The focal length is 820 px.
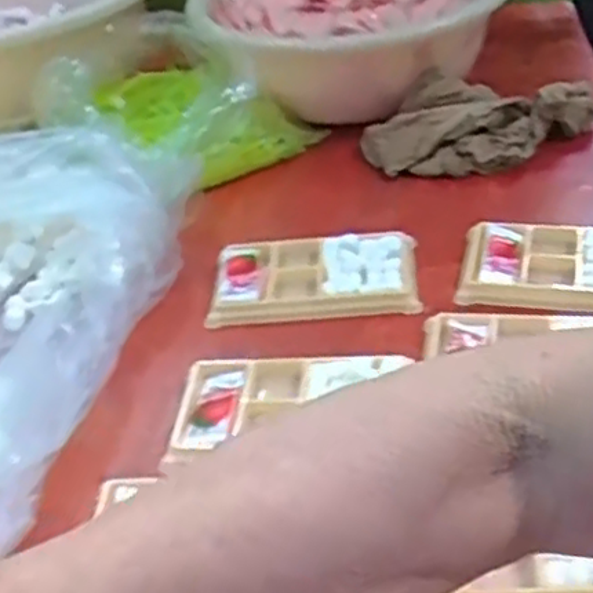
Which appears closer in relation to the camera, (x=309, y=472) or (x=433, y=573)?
(x=309, y=472)

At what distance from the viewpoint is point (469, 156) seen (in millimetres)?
622

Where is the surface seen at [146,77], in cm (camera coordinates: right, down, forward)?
(-13.3, -19.4, 73.7)

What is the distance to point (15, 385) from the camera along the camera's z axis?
1.586ft

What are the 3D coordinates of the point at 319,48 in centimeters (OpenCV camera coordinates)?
(1.7, -18.8, 62.5)

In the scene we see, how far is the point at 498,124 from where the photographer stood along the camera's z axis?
2.065 ft

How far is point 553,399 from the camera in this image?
232 millimetres

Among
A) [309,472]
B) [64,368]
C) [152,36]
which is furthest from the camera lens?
[152,36]

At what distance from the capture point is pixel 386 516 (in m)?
0.23

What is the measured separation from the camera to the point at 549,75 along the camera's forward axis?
30.86 inches

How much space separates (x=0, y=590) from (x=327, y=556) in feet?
0.27

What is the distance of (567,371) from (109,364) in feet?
1.05

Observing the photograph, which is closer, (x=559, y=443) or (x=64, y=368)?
(x=559, y=443)

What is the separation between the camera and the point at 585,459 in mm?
227

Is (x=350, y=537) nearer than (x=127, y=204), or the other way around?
(x=350, y=537)

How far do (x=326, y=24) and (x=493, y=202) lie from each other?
0.864 ft

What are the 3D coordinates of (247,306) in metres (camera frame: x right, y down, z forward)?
(-0.031, 0.007, 0.532)

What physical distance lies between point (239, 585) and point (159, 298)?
0.38m

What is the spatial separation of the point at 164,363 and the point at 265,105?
0.25 metres

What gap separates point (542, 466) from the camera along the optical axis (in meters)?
0.23

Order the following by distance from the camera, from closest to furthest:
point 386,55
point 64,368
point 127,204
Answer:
1. point 64,368
2. point 127,204
3. point 386,55

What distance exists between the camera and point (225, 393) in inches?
18.78

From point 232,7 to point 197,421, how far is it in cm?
46.1
